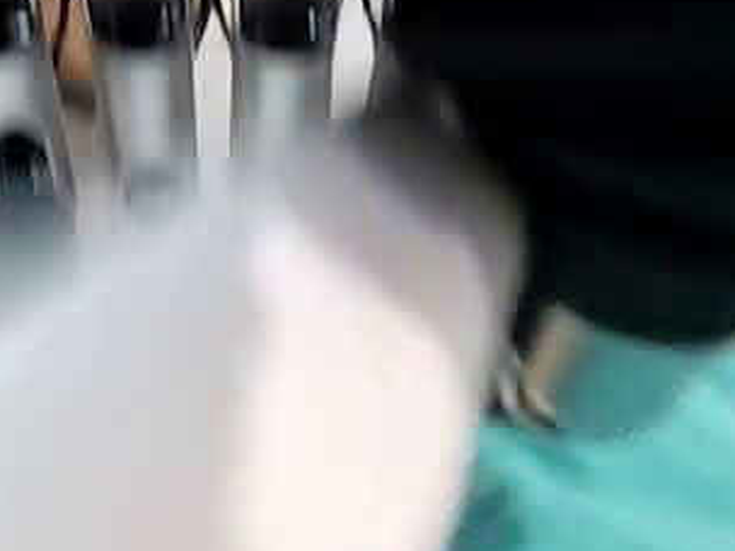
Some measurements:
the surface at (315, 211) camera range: 7.2 cm.
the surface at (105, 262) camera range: 6.8 cm.
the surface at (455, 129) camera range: 7.8 cm.
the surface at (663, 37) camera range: 5.9 cm.
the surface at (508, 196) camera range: 7.9 cm.
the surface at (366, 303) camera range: 7.0 cm.
